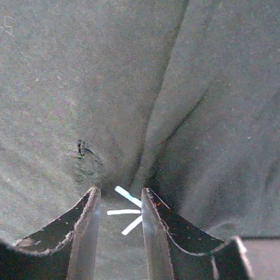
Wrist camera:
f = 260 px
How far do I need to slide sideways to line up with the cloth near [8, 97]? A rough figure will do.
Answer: left 58 mm
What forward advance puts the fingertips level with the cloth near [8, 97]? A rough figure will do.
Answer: 30 mm
